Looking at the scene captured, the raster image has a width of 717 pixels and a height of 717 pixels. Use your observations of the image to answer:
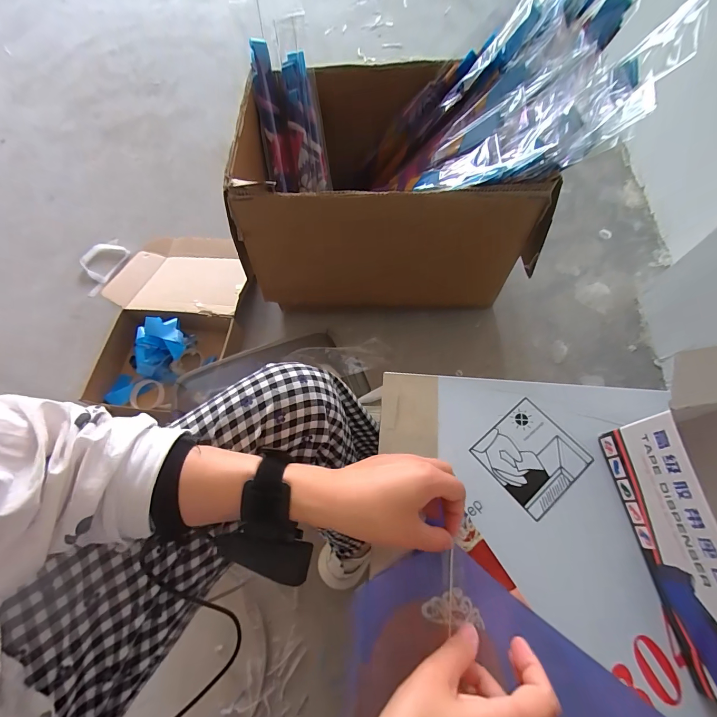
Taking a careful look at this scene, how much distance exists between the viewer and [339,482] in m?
0.270

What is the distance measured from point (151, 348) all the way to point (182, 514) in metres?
0.754

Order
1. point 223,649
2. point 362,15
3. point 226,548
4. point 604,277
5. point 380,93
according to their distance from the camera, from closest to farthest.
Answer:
point 226,548 < point 223,649 < point 380,93 < point 604,277 < point 362,15

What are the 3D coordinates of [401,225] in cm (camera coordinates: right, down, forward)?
(8.6, -26.2, 68.5)

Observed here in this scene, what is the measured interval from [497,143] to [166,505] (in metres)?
0.757

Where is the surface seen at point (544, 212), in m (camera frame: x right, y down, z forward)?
(0.360, -0.282, 0.672)

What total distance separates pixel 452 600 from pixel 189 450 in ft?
0.830

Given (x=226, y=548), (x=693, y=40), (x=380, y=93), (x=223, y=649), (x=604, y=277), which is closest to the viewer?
(x=226, y=548)

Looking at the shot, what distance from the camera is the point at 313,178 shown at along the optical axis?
2.795 feet

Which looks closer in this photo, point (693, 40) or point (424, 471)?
point (424, 471)

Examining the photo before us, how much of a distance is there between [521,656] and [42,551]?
339 mm

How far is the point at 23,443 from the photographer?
232 mm

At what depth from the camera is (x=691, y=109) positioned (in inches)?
42.03

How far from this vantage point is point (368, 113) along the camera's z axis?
863mm

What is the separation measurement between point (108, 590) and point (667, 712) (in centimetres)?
46.1

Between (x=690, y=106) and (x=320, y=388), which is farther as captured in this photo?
(x=690, y=106)

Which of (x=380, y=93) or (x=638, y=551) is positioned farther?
(x=380, y=93)

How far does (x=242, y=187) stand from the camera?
0.629 meters

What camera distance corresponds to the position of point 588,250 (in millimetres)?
1044

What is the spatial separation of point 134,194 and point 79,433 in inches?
62.74

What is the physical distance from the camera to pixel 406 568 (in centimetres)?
31.4

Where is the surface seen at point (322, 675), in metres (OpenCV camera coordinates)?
(-0.066, 0.584, 0.641)

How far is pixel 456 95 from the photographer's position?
2.391 feet
